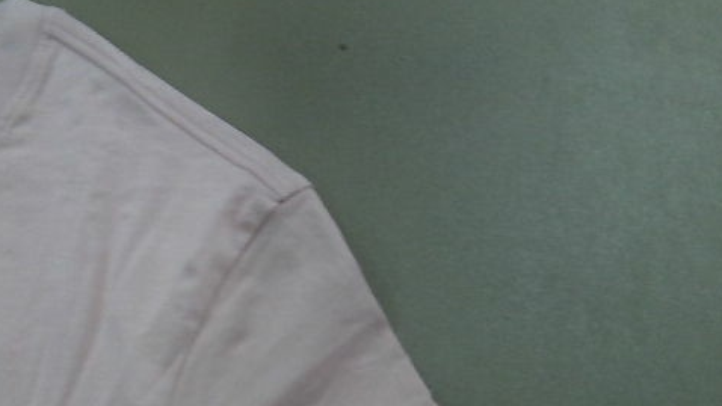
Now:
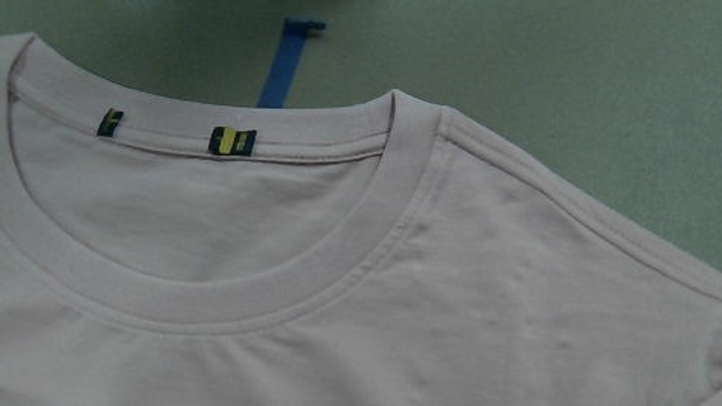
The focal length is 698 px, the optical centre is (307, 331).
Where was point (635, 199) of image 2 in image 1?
[203, 85]
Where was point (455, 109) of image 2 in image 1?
[60, 9]
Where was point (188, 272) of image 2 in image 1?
out of view
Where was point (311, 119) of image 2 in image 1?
out of view
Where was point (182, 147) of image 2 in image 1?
out of view
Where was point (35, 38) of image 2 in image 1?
out of view
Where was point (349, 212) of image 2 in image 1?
out of view
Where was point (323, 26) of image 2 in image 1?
out of view
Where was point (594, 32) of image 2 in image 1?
out of view
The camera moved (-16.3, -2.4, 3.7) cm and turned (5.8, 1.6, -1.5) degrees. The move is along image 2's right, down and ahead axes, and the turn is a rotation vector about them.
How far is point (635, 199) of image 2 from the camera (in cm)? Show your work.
In image 1: (203, 85)
Lens distortion: small
Corrected for the turn = (203, 85) rotated by (-5.8, -1.6, 1.5) degrees = (192, 158)
Disparity in x = 192 − 635 = -443 px
Pixels from centre = 192 − 307 = -115 px
Depth = (focal length × move right − pixels from centre × move ahead) ÷ disparity = (698 × (-16.3) − (-115) × 3.7) ÷ (-443) = (-11377.4 − (-425.5)) ÷ (-443) = -10951.9 ÷ (-443) = 24.7 cm
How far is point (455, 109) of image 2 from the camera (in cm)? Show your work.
In image 1: (60, 9)
Lens distortion: small
Corrected for the turn = (60, 9) rotated by (-5.8, -1.6, 1.5) degrees = (56, 82)
Disparity in x = 56 − 455 = -399 px
Pixels from centre = 56 − 307 = -251 px
Depth = (focal length × move right − pixels from centre × move ahead) ÷ disparity = (698 × (-16.3) − (-251) × 3.7) ÷ (-399) = (-11377.4 − (-928.7)) ÷ (-399) = -10448.7 ÷ (-399) = 26.2 cm
